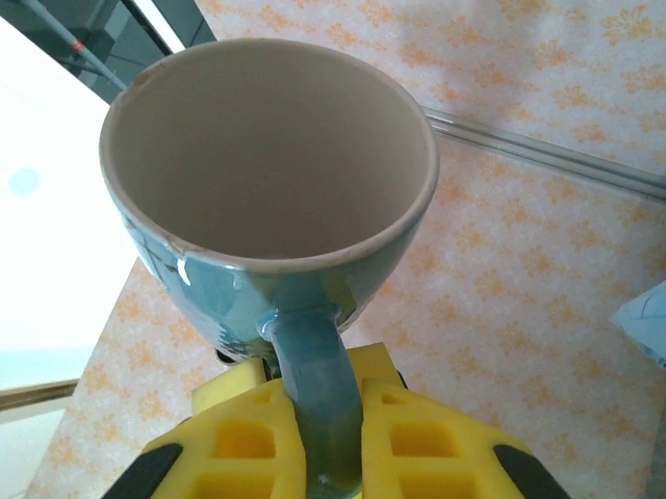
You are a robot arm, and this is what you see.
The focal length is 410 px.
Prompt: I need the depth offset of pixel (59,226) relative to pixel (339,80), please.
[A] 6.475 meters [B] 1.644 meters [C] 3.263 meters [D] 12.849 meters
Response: B

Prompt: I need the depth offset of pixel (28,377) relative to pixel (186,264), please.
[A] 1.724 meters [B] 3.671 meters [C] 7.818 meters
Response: A

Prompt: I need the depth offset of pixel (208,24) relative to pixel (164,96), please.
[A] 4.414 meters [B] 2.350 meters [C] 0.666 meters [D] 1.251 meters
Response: C

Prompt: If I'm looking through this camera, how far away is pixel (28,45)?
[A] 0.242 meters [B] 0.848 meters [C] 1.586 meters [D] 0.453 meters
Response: C

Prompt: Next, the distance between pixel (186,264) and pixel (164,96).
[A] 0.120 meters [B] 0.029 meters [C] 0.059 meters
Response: C

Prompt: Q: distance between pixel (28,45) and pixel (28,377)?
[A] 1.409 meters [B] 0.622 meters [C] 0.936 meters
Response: A

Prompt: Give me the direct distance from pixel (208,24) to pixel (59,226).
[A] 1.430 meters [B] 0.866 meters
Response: A

